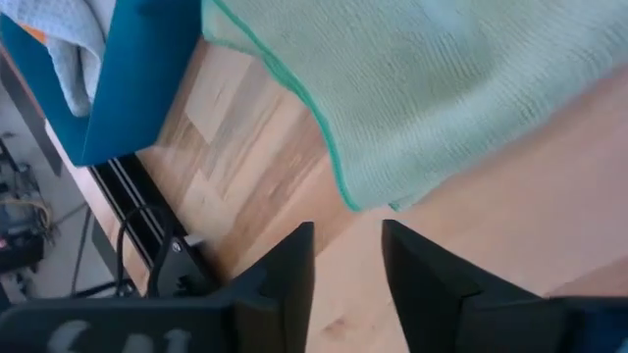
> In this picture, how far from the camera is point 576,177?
The depth is 13.4 centimeters.
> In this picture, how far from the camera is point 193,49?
The depth is 25.8 centimeters.
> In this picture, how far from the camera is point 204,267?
The depth is 29.1 centimeters.
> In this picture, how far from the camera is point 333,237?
The depth is 21.8 centimeters.
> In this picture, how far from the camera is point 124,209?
The depth is 36.2 centimeters.
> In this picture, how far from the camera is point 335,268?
The depth is 22.3 centimeters.
